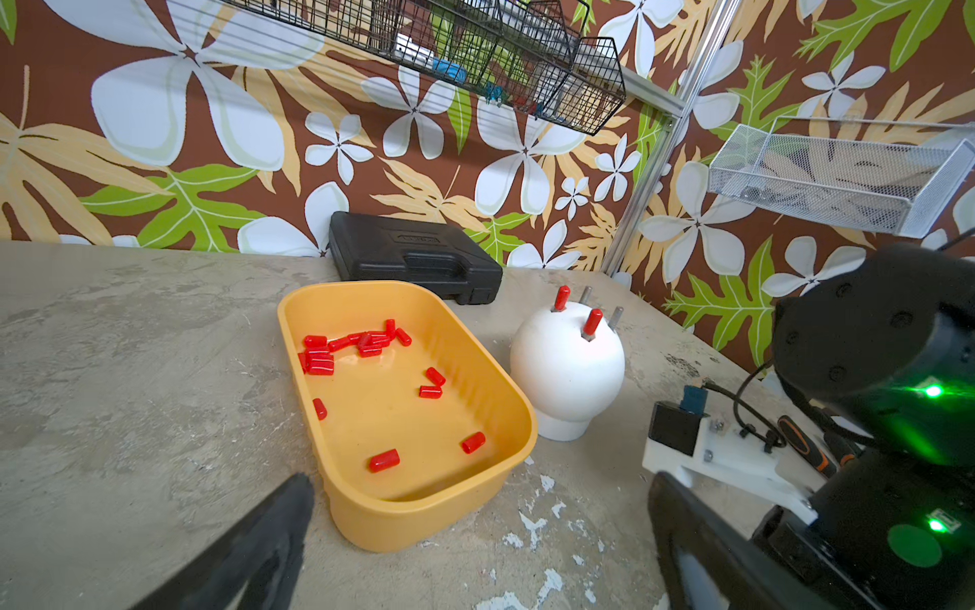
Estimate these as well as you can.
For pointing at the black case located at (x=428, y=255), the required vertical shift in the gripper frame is down.
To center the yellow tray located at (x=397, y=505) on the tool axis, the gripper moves 4.8 centimeters left and 9.2 centimeters down.
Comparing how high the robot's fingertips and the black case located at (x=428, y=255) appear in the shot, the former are lower.
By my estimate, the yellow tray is 18.8 centimeters from the camera.
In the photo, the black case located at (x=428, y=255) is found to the left of the gripper.
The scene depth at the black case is 50.3 centimeters.
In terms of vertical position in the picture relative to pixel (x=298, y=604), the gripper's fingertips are further up.
